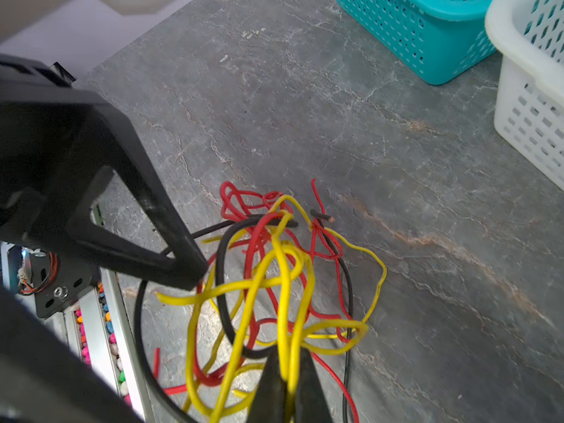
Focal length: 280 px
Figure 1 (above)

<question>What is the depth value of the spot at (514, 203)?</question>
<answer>The spot at (514, 203) sits about 0.230 metres away.</answer>
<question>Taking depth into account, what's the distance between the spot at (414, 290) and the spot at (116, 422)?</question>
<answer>~0.219 metres</answer>
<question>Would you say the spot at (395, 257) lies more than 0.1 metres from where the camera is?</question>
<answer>Yes</answer>
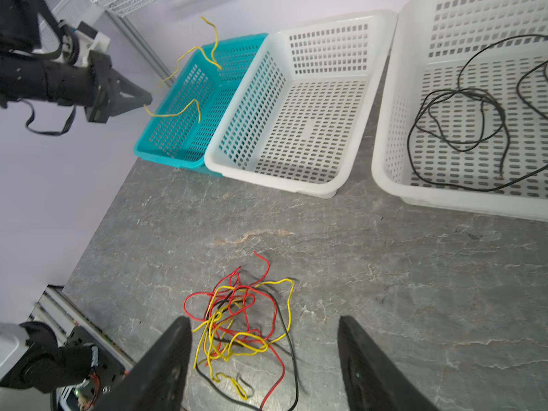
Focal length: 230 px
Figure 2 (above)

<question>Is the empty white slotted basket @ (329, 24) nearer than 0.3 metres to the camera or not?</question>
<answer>No</answer>
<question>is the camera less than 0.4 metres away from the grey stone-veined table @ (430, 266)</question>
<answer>Yes</answer>
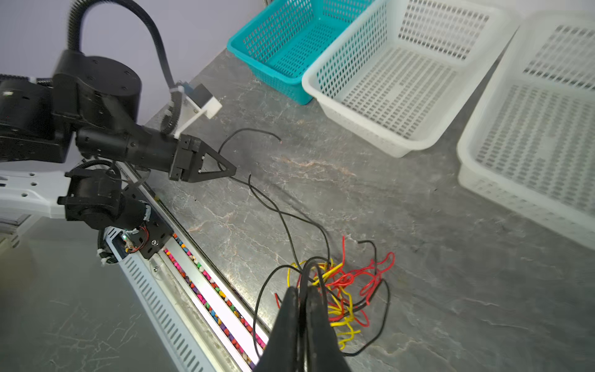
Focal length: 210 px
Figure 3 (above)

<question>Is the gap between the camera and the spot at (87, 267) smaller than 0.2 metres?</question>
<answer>No</answer>
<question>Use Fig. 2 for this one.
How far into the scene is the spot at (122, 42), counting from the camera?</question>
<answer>It's about 0.690 metres away.</answer>
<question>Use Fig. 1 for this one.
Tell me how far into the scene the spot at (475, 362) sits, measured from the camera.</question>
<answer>The spot at (475, 362) sits about 0.200 metres away.</answer>
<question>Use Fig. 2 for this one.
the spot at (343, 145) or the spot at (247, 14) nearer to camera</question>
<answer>It looks like the spot at (343, 145) is nearer.</answer>
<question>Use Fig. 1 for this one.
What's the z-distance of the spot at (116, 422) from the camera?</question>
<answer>Somewhere near 0.063 metres.</answer>
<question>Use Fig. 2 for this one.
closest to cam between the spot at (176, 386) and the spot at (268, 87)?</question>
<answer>The spot at (176, 386), it seems.</answer>
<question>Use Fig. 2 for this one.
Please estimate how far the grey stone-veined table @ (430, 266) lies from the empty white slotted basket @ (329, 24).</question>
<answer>Close to 0.439 metres.</answer>
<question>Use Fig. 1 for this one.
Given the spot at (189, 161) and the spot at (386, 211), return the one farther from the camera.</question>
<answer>The spot at (189, 161) is the more distant one.</answer>
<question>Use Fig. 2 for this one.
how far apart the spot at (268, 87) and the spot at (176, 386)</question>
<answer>Around 0.535 metres, point to point.</answer>
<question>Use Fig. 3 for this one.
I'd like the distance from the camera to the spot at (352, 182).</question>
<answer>It's about 0.418 metres away.</answer>
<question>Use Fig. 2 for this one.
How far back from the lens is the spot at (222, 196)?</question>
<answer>About 0.517 metres from the camera.</answer>
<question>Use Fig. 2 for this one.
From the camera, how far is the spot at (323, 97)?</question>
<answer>The spot at (323, 97) sits about 0.504 metres away.</answer>
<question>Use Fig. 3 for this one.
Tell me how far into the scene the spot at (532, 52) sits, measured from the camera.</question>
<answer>That's 0.398 metres.</answer>
